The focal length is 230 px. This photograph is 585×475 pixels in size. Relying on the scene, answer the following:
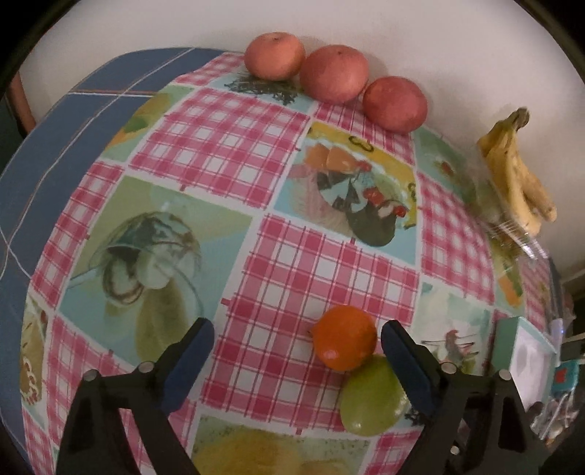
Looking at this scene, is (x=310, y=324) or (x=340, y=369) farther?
(x=310, y=324)

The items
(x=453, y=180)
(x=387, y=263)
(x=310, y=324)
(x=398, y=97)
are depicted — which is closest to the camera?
(x=310, y=324)

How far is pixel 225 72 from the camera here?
0.201 meters

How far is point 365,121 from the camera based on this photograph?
0.722 feet

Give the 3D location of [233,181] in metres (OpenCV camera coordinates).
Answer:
(-0.044, -0.053, 0.148)

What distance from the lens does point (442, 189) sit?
21.1cm

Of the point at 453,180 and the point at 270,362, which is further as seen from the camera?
the point at 453,180

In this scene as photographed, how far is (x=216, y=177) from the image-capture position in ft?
0.480

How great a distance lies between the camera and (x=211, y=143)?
0.154 metres

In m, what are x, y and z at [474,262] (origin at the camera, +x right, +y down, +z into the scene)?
(0.187, 0.006, 0.181)

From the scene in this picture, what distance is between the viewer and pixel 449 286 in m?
0.163

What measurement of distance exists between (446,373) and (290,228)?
12.1cm

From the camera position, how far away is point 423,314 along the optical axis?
0.494ft

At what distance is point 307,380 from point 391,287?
0.281ft

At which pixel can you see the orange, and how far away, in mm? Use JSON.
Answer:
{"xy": [346, 337], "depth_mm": 105}

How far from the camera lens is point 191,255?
0.418 feet

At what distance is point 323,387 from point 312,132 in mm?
204

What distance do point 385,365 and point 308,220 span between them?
0.103 m
